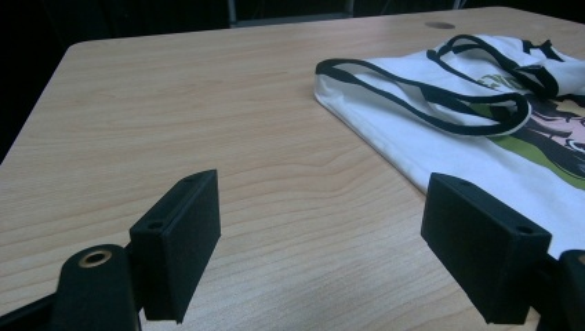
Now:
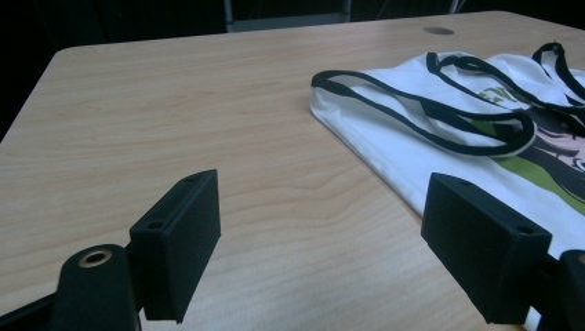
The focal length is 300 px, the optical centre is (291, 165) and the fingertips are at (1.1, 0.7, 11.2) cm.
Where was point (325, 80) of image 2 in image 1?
[330, 67]
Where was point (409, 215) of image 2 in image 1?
[409, 189]
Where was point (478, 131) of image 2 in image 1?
[474, 113]
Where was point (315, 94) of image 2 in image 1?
[319, 81]
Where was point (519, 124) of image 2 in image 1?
[514, 106]
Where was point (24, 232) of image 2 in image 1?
[50, 202]
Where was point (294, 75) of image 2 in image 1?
[299, 65]
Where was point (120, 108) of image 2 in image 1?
[133, 95]
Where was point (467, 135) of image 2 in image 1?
[463, 117]
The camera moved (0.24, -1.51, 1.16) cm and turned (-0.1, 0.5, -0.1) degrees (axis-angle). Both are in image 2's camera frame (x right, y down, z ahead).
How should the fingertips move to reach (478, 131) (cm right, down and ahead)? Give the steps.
In image 1: (474, 113)
Lens distortion: small
Without the rotation = (474, 113) rotated by (0.1, -0.5, 0.1) degrees = (471, 113)
Disparity in y = 113 - 131 = -18 px
Pixels from centre = 113 - 165 = -52 px
Depth = (focal length · move down - pixels from centre · move ahead) / disparity = (300 · (-1.51) - (-52) · 1.16) / (-18) = (-453 - (-60.32)) / (-18) = -392.68 / (-18) = 21.8 cm
Right of the camera = (x - centre x) · depth / focal length = (478 - 291) · 21.8 / 300 = 13.6 cm
Down from the camera = (y - centre y) · depth / focal length = (131 - 165) · 21.8 / 300 = -2.5 cm
From the fingertips = (right, down, depth) - fingertips = (13.6, -2.5, 21.8) - (1.1, 0.7, 11.2) = (12.5, -3.2, 10.6) cm
Between the fingers? no
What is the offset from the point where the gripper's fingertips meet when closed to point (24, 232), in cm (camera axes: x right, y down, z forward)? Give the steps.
In image 1: (50, 202)
Lens distortion: small
Without the rotation = (50, 202) rotated by (0.1, -0.5, 0.1) degrees = (46, 201)
Disparity in y = 201 - 232 = -31 px
Pixels from centre = 201 - 165 = 36 px
Depth = (focal length · move down - pixels from centre · move ahead) / disparity = (300 · (-1.51) - 36 · 1.16) / (-31) = (-453 - 41.76) / (-31) = -494.76 / (-31) = 16.0 cm
Right of the camera ≈ -14.4 cm
Down from the camera ≈ 3.6 cm
From the fingertips = (right, down, depth) - fingertips = (-14.4, 3.6, 16.0) - (1.1, 0.7, 11.2) = (-15.5, 2.9, 4.8) cm
Between the fingers? no
